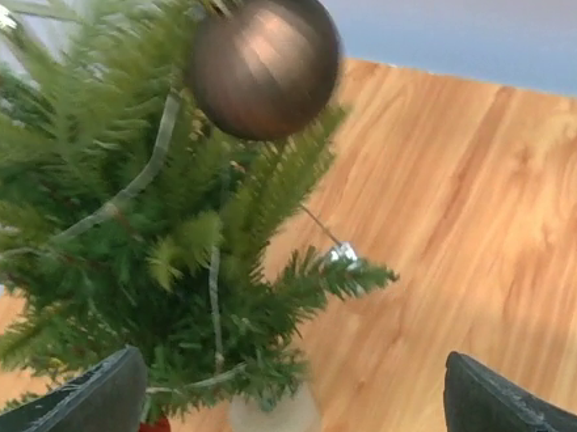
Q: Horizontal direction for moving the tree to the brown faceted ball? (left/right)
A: Right.
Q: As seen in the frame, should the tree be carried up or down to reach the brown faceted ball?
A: Up.
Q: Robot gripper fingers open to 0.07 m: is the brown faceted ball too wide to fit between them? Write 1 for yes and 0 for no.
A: 0
